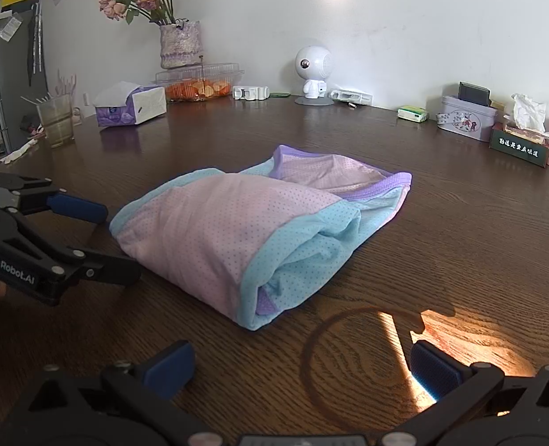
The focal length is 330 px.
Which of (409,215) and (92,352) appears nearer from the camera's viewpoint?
(92,352)

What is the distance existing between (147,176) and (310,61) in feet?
1.51

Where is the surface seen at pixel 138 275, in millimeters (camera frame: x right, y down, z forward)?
(-88, 31, 199)

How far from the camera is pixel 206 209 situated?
167 mm

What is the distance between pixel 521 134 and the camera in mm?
419

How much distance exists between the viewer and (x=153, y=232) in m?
0.19

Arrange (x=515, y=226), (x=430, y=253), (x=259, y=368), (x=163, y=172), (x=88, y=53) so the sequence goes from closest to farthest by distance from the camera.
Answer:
(x=259, y=368), (x=430, y=253), (x=515, y=226), (x=163, y=172), (x=88, y=53)

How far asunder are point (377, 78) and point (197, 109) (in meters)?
0.40

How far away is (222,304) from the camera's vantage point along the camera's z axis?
0.17 metres

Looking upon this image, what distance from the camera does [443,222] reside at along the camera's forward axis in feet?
0.83

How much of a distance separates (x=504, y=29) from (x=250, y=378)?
2.371 ft

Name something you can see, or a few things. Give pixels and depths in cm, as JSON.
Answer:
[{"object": "wooden table", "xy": [460, 230], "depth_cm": 24.1}]

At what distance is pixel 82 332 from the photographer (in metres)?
0.17

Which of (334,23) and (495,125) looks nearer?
(495,125)

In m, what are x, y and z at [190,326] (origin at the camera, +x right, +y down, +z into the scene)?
(-0.047, 0.055, 0.171)

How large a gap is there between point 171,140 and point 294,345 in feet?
1.38

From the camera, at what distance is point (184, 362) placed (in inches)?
4.65

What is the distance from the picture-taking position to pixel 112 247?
0.798 feet
